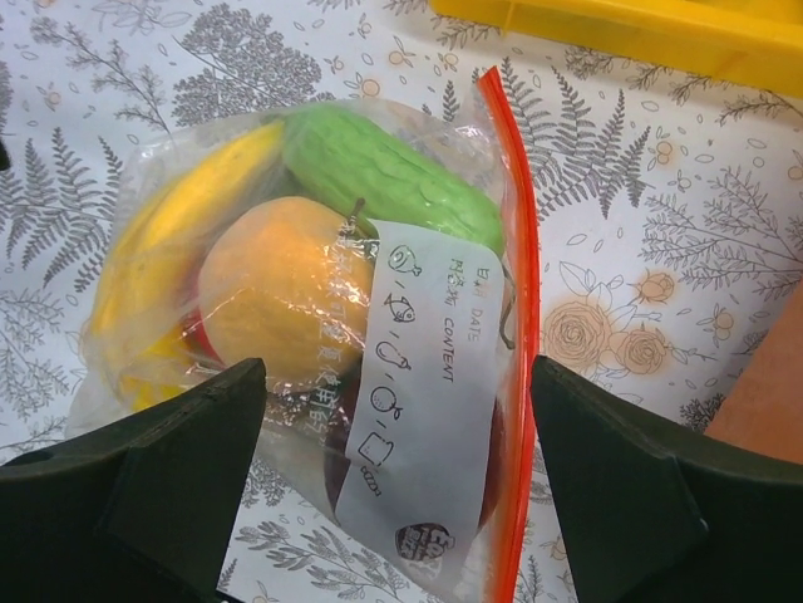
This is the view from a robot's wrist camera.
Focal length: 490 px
one word, left or right: which side of the round plastic fruit at (x=282, y=285) is the white label on in the picture?
Right
To drag the round plastic fruit at (x=282, y=285) across to the white label, does it go up or down in the image?
Down
If we drive the gripper forward 3 inches, do the fingertips go past the point where they'd be even with the round plastic fruit at (x=282, y=285)? Answer yes or no.
Yes
